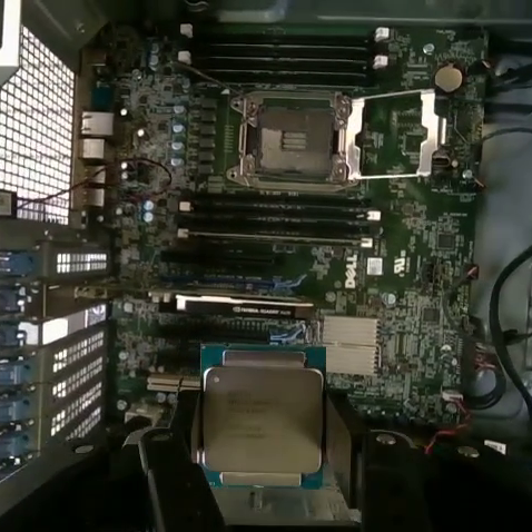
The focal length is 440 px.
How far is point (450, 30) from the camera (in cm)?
33.7
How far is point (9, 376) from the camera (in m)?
0.24
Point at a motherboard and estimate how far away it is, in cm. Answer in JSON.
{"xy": [291, 205], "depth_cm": 34.7}
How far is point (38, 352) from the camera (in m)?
0.26
